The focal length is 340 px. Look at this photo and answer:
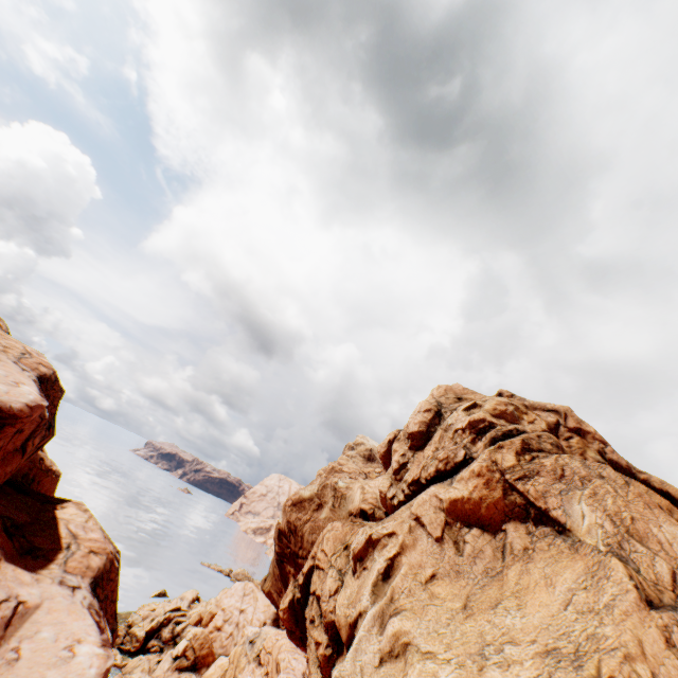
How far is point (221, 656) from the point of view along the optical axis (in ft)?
125

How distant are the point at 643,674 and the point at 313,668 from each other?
50.3ft

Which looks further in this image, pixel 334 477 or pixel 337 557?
pixel 334 477

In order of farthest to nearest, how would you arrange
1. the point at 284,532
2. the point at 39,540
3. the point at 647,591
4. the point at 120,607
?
the point at 120,607 → the point at 284,532 → the point at 39,540 → the point at 647,591

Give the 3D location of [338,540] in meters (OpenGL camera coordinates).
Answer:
(-0.04, -13.72, -23.05)

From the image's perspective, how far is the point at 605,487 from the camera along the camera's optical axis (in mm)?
20375

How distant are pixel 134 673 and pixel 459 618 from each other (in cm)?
3982

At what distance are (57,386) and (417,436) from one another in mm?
29918

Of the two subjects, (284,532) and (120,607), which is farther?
(120,607)

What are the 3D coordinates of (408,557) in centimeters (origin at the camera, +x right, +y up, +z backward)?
(366, -1153, -1788)

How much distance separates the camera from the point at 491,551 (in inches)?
722

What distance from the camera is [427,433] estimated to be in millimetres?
25219

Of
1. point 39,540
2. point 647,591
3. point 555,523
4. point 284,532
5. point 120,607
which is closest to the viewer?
point 647,591

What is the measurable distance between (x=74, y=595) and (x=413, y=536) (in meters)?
18.8

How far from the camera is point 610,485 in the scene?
2077cm

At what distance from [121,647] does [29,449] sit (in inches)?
1174

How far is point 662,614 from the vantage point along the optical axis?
14.3 meters

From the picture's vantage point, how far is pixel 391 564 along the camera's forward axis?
17.7 meters

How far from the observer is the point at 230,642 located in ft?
133

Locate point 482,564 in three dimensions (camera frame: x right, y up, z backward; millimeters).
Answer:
(7529, -11808, -17781)

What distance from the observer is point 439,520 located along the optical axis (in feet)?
63.7

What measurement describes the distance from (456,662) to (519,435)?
13.8 m

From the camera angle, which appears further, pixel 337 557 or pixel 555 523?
pixel 337 557
